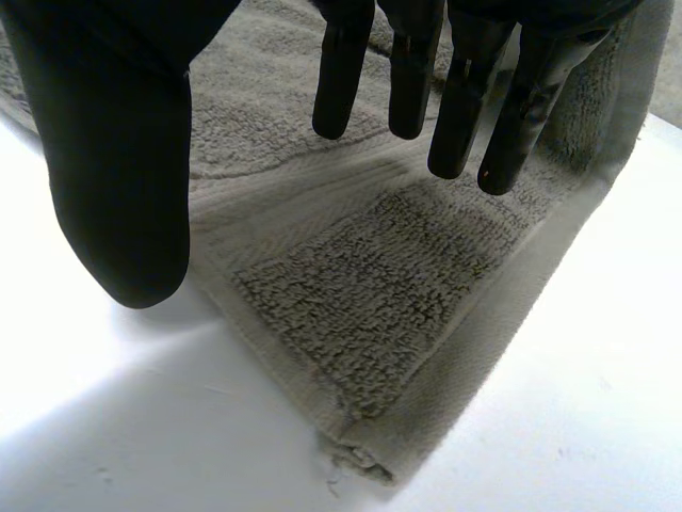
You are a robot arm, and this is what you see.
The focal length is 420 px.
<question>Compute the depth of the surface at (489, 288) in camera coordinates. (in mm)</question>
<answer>Looks like 149 mm.</answer>
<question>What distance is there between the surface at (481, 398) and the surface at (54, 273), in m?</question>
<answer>It's about 0.120 m.</answer>
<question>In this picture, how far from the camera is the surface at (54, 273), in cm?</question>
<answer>The depth is 10.9 cm.</answer>
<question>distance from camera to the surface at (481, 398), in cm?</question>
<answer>The depth is 11.7 cm.</answer>
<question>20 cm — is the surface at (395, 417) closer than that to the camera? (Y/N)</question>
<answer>Y</answer>
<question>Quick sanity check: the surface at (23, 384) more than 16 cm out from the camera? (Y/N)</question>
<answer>N</answer>
